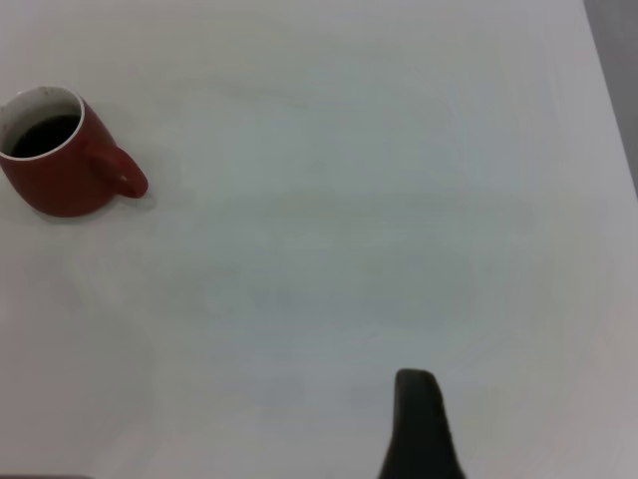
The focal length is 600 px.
**Question:** How wide is the handle at x=114, y=162, so I know how far to open the claw?
(a) 2.7 cm
(b) 1.3 cm
**Answer:** (a) 2.7 cm

**Question:** How long do you think the handle at x=114, y=162 is?
(a) 6.1 cm
(b) 11.0 cm
(c) 19.9 cm
(d) 3.4 cm
**Answer:** (a) 6.1 cm

**Question:** what depth is the cup at
(a) 26.4 cm
(b) 13.3 cm
(c) 6.7 cm
(d) 52.4 cm
**Answer:** (d) 52.4 cm

**Question:** What's the distance to the handle at x=114, y=162 from the camera position?
(a) 125.8 cm
(b) 195.6 cm
(c) 52.1 cm
(d) 81.0 cm
**Answer:** (c) 52.1 cm

